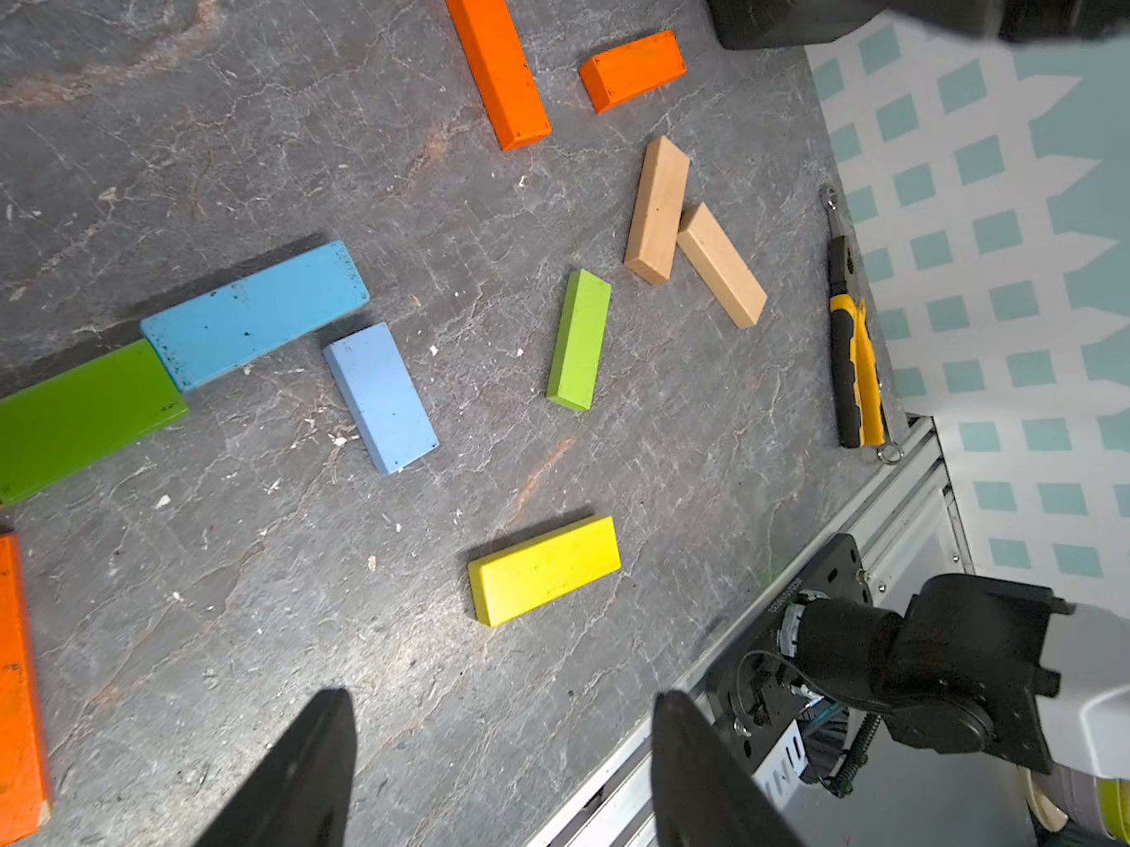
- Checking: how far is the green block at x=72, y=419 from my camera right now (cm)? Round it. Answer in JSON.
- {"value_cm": 19}
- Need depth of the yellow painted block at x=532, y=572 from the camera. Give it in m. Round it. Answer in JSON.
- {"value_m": 0.28}
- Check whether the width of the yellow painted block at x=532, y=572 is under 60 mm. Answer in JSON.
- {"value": true}
